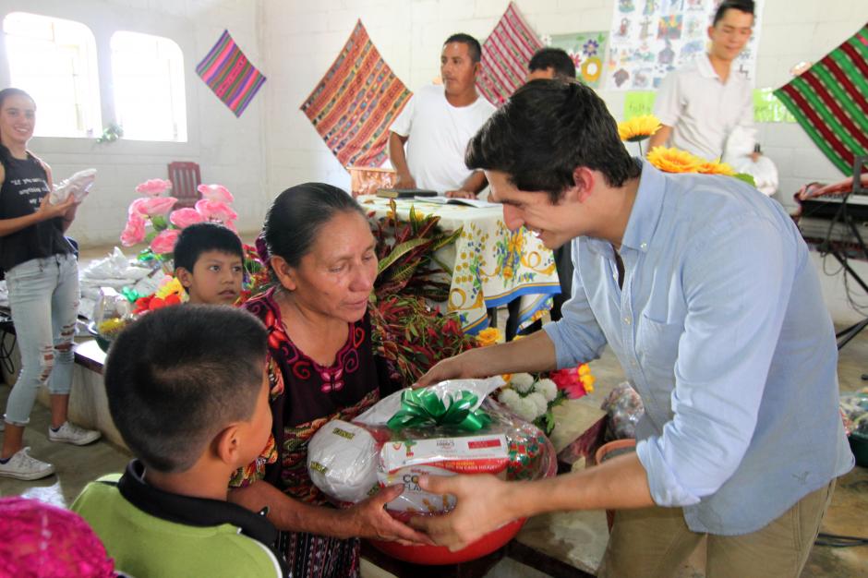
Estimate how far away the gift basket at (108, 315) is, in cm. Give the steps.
Edges: (123, 296), (92, 335)
Actual size ≈ 23.1 cm
Size in pixels = √((123 - 92)² + (335 - 296)²) = 50 px
Focal length ≈ 560 px
Distance from the camera = focal length · actual size / size in pixels = 560 · 23.1 / 50 = 258.7 cm
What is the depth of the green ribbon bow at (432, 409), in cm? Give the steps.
Edges: (388, 420), (490, 422)
Actual size ≈ 21.6 cm
Size in pixels = √((490 - 388)² + (422 - 420)²) = 102 px
Distance from the camera = focal length · actual size / size in pixels = 560 · 21.6 / 102 = 118.6 cm
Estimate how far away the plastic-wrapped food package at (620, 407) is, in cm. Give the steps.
Edges: (623, 381), (623, 439)
Actual size ≈ 23.8 cm
Size in pixels = 439 - 381 = 58 px
Distance from the camera = focal length · actual size / size in pixels = 560 · 23.8 / 58 = 229.8 cm
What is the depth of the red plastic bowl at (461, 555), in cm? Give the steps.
Edges: (369, 544), (526, 521)
Actual size ≈ 34.3 cm
Size in pixels = √((526 - 369)² + (544 - 521)²) = 159 px
Distance from the camera = focal length · actual size / size in pixels = 560 · 34.3 / 159 = 120.8 cm
